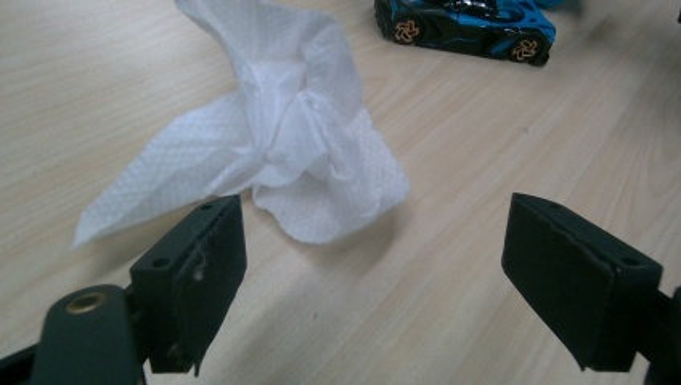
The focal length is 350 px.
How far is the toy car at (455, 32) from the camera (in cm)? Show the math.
Real size ≈ 12.6 cm
Opposite edges: (383, 32), (554, 32)
Size in pixels = 554 - 383 = 171 px
Distance = focal length × real size / size in pixels = 350 × 12.6 / 171 = 25.8 cm
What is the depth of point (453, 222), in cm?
17.4
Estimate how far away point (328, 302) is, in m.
0.144
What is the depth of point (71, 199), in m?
0.152
